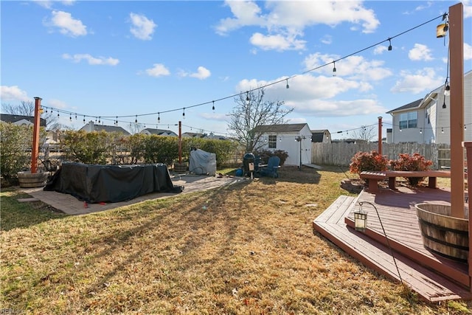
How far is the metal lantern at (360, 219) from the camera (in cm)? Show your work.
Endpoints: (360, 204), (360, 231)
Real size ~ 32.9 cm
Size in pixels = 231 - 204 = 27 px
Focal length ~ 230 px
Distance = focal length * real size / size in pixels = 230 * 32.9 / 27 = 280.3 cm
